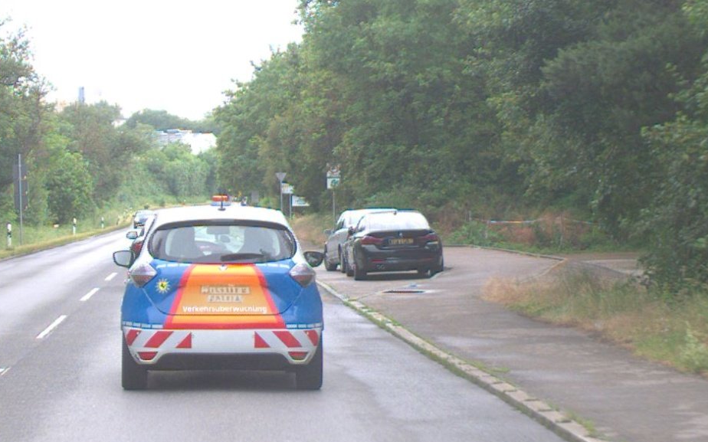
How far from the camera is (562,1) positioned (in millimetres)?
33370

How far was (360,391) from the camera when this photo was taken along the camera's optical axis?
21894mm

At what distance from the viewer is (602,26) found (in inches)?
1323

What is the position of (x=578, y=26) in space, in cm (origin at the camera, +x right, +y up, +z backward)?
(285, 246, -3360)

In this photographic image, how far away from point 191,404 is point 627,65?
31.1 ft

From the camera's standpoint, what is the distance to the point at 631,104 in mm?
34681

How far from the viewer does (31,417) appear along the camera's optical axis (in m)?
18.8

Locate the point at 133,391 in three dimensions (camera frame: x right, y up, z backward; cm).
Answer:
(-181, -139, -2153)

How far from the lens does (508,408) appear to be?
20214 millimetres

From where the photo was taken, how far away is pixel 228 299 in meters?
21.0

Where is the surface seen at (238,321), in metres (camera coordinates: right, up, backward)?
(-0.92, -0.79, -20.90)

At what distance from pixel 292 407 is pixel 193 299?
1328mm

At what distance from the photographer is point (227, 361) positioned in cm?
2093

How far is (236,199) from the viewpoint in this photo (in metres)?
22.3
